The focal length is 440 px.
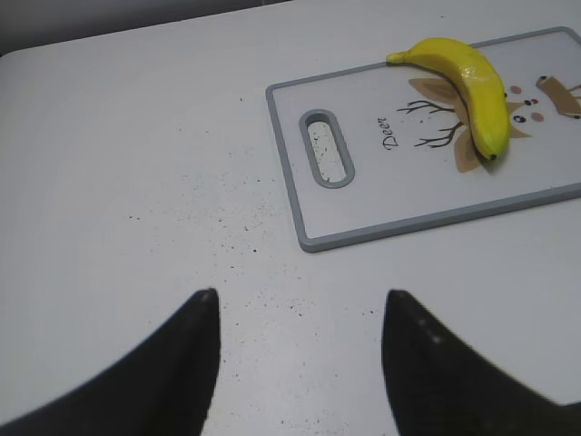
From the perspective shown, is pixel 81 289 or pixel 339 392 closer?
pixel 339 392

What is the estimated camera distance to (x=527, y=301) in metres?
0.34

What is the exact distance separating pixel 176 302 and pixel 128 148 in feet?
0.64

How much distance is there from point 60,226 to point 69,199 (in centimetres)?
3.2

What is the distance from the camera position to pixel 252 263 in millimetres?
378

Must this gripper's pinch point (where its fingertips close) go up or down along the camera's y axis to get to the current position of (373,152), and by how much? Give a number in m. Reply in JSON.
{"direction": "up", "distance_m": 0.084}

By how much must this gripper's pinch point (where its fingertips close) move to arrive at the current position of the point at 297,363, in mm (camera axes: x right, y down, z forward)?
(1, 83, 206)

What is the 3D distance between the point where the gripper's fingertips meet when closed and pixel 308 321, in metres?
0.23

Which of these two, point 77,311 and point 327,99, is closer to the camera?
point 77,311

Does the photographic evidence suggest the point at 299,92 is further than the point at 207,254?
Yes

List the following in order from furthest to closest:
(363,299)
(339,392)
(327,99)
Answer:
(327,99) > (363,299) > (339,392)

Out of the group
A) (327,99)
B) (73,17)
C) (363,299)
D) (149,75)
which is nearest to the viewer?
(363,299)

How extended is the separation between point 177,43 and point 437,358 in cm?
57.9

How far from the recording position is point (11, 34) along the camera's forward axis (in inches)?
24.56

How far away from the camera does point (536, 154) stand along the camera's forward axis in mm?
407

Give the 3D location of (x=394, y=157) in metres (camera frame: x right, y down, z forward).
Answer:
(0.097, -0.045, 0.424)

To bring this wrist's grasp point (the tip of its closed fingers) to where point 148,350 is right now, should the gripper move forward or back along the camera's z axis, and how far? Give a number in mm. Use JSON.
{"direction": "back", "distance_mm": 34}

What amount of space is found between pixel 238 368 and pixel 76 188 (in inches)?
9.97

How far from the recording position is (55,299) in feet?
1.24

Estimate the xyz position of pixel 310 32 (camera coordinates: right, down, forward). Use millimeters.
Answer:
(21, -218, 564)

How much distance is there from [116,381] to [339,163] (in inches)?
14.58

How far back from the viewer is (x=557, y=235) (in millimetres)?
365

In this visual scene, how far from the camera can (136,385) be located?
0.07 m

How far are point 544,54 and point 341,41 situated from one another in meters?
0.22

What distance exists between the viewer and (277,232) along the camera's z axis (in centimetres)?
39.4

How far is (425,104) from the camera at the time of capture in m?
0.46

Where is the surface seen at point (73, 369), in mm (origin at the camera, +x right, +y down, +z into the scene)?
(-166, 124, 340)
